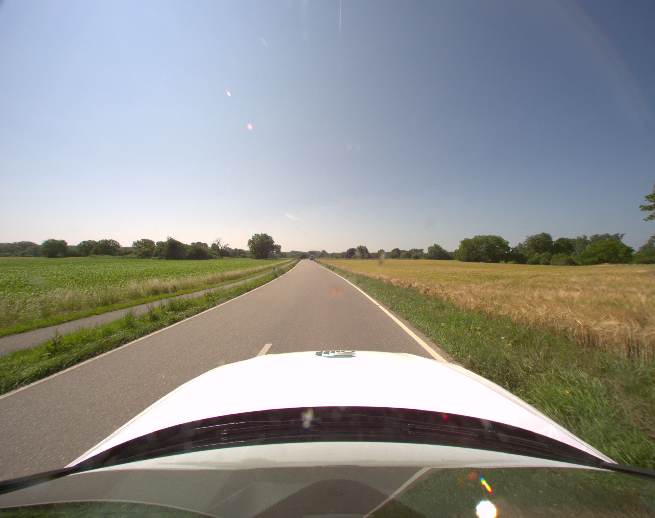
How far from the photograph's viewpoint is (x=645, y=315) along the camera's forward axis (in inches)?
150

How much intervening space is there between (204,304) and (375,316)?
613 centimetres

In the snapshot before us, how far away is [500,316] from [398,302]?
2727mm

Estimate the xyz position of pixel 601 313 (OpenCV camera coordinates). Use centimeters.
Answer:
(455, 92, 414)

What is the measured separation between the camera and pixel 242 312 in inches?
307

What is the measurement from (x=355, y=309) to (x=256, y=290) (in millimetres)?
7694

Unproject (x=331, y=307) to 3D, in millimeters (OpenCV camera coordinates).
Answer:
(-9, 1603, 7892)

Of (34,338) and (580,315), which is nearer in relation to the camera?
(580,315)

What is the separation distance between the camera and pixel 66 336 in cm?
508

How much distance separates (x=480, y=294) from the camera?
304 inches

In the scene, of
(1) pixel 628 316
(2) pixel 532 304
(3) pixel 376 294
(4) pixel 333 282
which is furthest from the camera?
(4) pixel 333 282

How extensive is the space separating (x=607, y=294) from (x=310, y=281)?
14419 mm

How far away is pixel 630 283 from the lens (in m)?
10.2

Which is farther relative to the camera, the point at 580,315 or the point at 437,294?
the point at 437,294

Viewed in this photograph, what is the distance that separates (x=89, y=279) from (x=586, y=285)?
39304mm

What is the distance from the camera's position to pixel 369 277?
67.0 feet

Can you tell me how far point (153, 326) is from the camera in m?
6.04

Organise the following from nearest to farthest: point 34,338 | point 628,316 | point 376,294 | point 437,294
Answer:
1. point 628,316
2. point 34,338
3. point 437,294
4. point 376,294

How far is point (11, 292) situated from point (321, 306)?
21.9 metres

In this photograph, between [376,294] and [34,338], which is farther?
[376,294]

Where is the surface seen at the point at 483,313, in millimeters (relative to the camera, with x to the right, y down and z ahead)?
(4002, 1466, 6483)

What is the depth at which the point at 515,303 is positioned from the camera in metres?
5.83

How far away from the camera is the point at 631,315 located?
3.81 m
